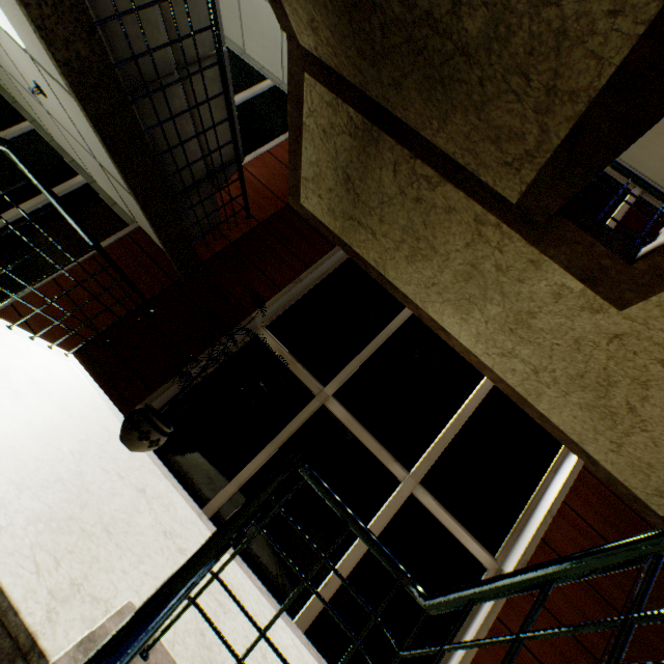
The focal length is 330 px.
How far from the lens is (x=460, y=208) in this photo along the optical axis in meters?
2.83

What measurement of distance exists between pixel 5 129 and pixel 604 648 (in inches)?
390

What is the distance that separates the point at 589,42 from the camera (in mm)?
1142

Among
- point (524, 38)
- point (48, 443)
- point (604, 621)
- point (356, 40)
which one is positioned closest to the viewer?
point (604, 621)

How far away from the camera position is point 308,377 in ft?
13.4

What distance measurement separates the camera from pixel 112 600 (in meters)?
1.45

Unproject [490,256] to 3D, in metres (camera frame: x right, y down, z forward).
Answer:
(1.40, -0.67, 2.94)

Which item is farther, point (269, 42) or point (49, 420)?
point (269, 42)

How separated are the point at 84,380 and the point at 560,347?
4.65 m

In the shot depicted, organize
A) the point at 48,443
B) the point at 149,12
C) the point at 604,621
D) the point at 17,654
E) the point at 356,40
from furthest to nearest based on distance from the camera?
1. the point at 149,12
2. the point at 356,40
3. the point at 48,443
4. the point at 17,654
5. the point at 604,621

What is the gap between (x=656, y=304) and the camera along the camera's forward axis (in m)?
2.24

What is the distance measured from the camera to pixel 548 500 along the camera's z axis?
374cm

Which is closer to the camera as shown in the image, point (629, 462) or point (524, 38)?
point (524, 38)

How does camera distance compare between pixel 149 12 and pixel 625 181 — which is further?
pixel 625 181

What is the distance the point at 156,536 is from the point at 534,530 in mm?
3700

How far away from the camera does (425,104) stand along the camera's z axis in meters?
2.19

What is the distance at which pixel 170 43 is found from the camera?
8.10 feet

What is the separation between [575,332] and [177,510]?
12.1ft

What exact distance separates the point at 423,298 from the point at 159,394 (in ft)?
10.6

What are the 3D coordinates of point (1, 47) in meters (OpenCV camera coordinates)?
(-3.14, -2.70, 3.15)

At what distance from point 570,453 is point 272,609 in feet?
12.2

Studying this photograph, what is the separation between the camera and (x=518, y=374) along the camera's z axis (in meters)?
3.70

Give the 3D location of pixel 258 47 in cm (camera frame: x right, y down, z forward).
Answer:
(-124, -483, 563)
